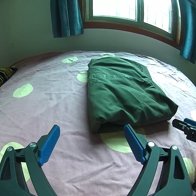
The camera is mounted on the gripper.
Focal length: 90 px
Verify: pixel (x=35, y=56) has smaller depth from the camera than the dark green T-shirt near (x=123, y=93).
no

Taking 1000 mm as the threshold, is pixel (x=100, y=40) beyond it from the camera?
no

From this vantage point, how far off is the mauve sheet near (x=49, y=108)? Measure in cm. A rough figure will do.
24 cm

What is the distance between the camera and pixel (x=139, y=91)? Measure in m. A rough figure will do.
0.24 m

